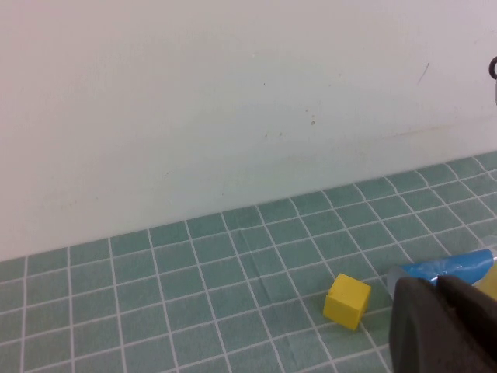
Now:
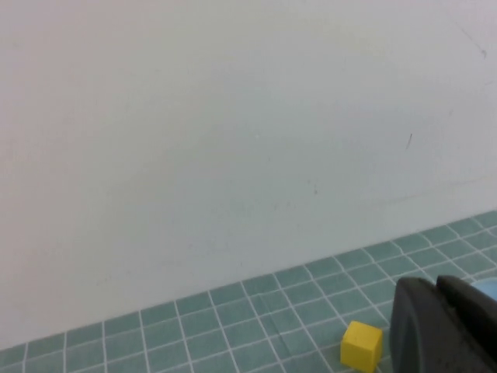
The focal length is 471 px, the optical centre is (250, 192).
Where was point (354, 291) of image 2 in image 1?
[342, 233]
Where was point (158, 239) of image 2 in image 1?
[131, 165]
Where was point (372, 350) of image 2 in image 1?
[359, 310]
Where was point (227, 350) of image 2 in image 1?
[204, 291]
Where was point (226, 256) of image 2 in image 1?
[207, 185]
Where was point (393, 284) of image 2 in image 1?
[384, 228]
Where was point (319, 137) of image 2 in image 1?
[325, 61]
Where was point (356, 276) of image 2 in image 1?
[345, 216]
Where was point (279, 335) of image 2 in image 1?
[260, 278]
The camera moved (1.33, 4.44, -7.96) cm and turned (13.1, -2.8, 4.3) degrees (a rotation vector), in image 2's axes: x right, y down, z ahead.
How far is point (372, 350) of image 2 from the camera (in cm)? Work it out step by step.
In image 1: (359, 310)
Lens distortion: small
Corrected for the turn = (359, 310) rotated by (-13.1, 2.8, -4.3) degrees = (408, 425)
Shift in y = 425 − 350 = 75 px
Pixels from centre = 425 − 192 = 233 px
Depth = (focal length × move down − pixels from centre × move ahead) ÷ shift = (471 × 4.44 − 233 × (-7.96)) ÷ 75 = (2091.24 − (-1854.68)) ÷ 75 = 3945.92 ÷ 75 = 52.6 cm
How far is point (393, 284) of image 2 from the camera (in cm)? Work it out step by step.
In image 1: (384, 228)
Lens distortion: small
Corrected for the turn = (384, 228) rotated by (-13.1, 2.8, -4.3) degrees = (422, 330)
Shift in y = 330 − 284 = 46 px
Pixels from centre = 330 − 192 = 138 px
Depth = (focal length × move down − pixels from centre × move ahead) ÷ shift = (471 × 4.44 − 138 × (-7.96)) ÷ 46 = (2091.24 − (-1098.48)) ÷ 46 = 3189.72 ÷ 46 = 69.3 cm
